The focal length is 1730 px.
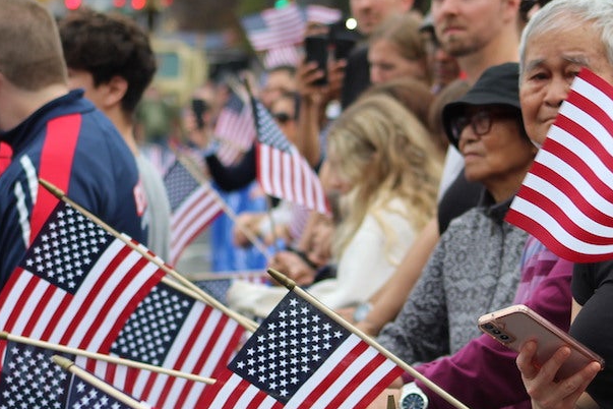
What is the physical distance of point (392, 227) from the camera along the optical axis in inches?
267

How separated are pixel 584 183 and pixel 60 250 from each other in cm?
165

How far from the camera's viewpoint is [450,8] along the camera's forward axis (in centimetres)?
686

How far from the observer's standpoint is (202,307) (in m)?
5.33

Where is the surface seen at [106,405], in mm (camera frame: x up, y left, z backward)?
(-512, 510, -4388)

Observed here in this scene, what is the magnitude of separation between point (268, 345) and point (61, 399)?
3.63ft

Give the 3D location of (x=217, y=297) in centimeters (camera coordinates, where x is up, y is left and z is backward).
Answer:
(-38, 37, -708)

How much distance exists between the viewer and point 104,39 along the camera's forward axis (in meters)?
6.91

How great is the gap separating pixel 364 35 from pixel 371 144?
13.2ft

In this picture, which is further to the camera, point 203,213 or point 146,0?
point 146,0

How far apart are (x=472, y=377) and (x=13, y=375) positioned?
128 cm

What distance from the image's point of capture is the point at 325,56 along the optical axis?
9.91m

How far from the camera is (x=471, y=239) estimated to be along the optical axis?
17.2 feet

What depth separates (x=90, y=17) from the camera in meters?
6.94

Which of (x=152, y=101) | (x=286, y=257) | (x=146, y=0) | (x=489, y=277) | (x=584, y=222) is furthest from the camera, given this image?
(x=152, y=101)

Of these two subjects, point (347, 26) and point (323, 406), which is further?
point (347, 26)

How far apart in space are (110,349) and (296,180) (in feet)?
12.0

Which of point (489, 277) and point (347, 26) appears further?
point (347, 26)

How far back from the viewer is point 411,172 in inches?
273

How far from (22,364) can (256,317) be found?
2.91 meters

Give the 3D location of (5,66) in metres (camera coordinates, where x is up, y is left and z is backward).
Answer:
(0.46, 1.01, -5.80)

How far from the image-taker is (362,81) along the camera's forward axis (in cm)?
958

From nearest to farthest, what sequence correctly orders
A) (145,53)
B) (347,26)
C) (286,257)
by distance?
(145,53) < (286,257) < (347,26)
